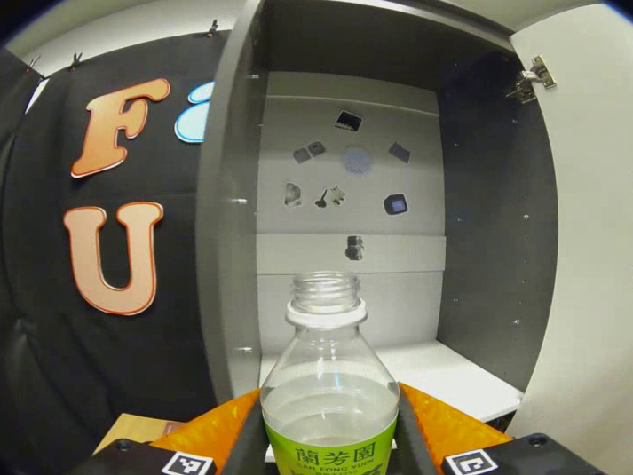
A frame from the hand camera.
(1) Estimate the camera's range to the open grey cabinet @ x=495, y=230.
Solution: About 15.1 in
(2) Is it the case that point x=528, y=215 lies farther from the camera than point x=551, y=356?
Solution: Yes
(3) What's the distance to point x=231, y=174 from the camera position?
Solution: About 8.7 in
